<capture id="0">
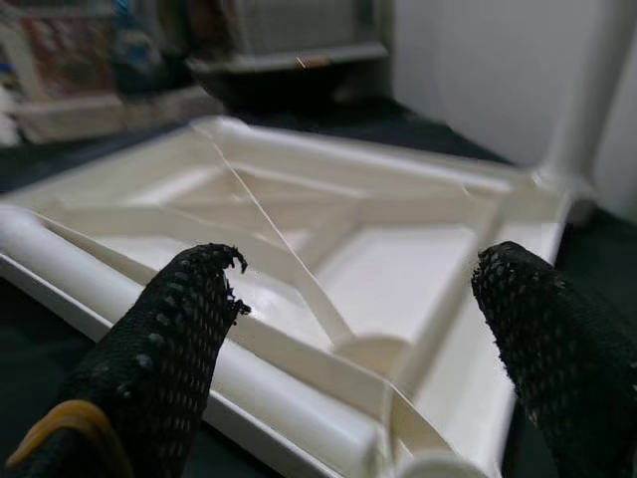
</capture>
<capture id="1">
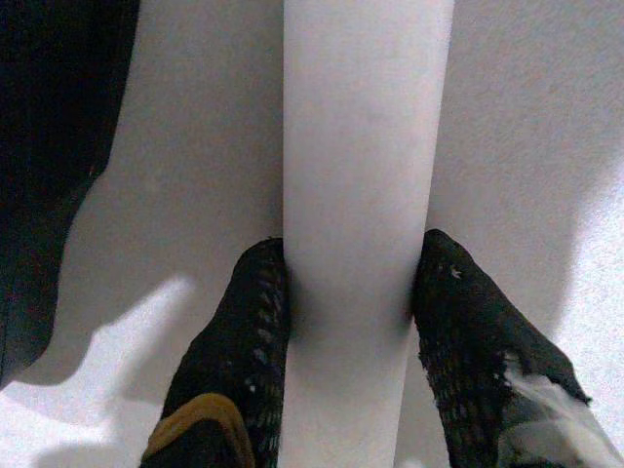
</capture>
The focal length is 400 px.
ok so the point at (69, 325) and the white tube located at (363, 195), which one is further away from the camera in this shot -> The point at (69, 325).
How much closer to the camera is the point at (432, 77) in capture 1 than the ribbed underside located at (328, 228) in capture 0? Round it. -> 10 inches.
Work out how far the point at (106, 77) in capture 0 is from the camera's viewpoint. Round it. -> 38 inches.
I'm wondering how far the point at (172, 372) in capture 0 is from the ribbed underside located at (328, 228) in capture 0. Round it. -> 11 inches.
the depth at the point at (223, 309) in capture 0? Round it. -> 4 inches.
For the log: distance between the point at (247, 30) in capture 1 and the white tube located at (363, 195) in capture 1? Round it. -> 2 inches.
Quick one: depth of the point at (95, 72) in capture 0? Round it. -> 38 inches.
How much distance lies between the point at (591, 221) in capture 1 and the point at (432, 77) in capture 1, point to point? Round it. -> 2 inches.
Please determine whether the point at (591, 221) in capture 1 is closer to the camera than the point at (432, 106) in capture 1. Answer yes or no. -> No.
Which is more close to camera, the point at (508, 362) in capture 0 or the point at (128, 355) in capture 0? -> The point at (128, 355) in capture 0.
